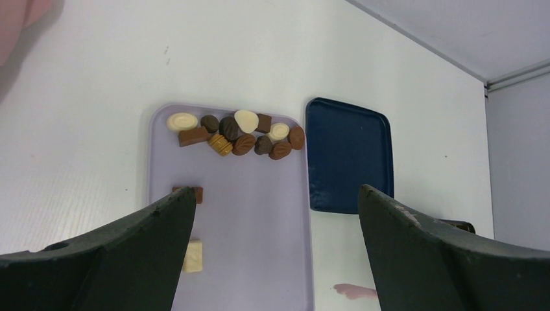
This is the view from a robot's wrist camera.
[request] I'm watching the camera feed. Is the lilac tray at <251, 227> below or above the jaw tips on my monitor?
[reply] below
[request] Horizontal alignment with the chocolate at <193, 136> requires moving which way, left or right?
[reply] left
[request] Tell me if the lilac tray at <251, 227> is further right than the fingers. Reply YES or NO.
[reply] NO
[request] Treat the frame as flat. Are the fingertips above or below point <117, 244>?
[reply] above
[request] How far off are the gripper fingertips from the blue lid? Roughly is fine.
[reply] around 354 mm
